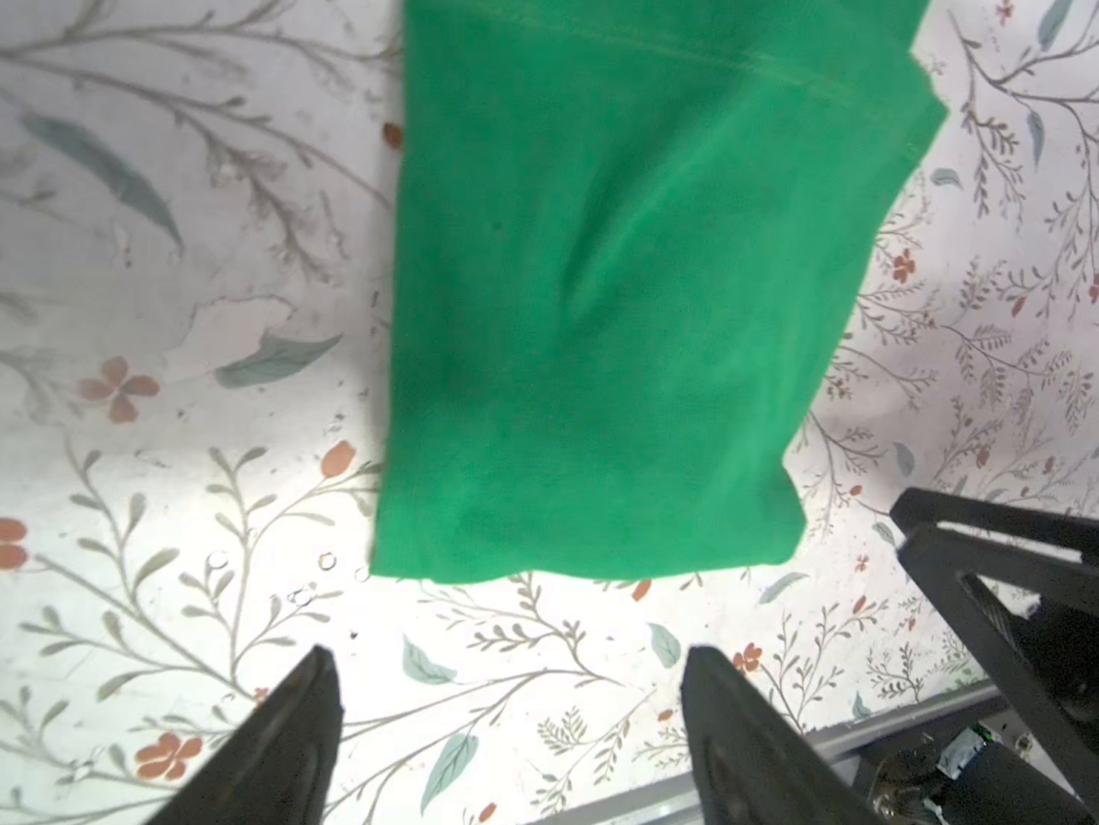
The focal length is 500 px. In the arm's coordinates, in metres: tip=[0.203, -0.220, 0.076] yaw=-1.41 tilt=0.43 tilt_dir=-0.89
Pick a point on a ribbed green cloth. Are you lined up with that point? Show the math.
Ribbed green cloth: at (676, 115)
Going straight down, the gripper lands at: (438, 520)
Error right in the picture ~ 0.063 m
Error up in the picture ~ 0.104 m
Picture right, in the arm's axes = (cos(yaw), sin(yaw)) = (cos(-1.41), sin(-1.41)) = (0.160, -0.987)
Picture up, in the arm's axes = (-sin(yaw), cos(yaw)) = (0.987, 0.160)
Move = error right * picture right + error up * picture up = 0.063 * (0.160, -0.987) + 0.104 * (0.987, 0.160) = (0.113, -0.046) m
Goal = tip + move = (0.203, -0.220) + (0.113, -0.046) = (0.316, -0.266) m
Distance to move = sqrt(0.113**2 + (-0.046)**2) = 0.122 m
Lined up (within 0.02 m)? 0.122 >= 0.02, so no
